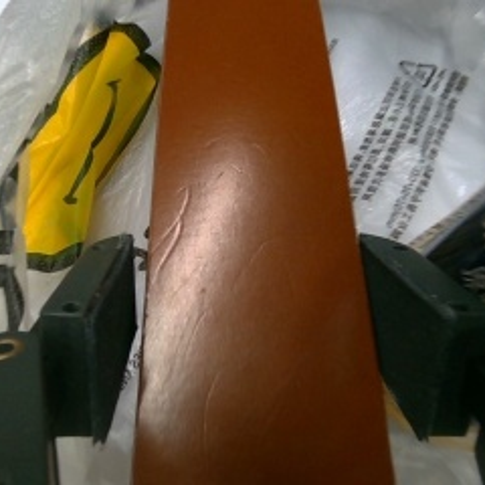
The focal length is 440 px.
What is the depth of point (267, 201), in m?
0.091
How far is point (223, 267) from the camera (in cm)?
8.4
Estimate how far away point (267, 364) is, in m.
0.076
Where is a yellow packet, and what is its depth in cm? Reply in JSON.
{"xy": [79, 152], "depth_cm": 15.5}
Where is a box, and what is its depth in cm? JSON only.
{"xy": [257, 203], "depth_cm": 9.0}
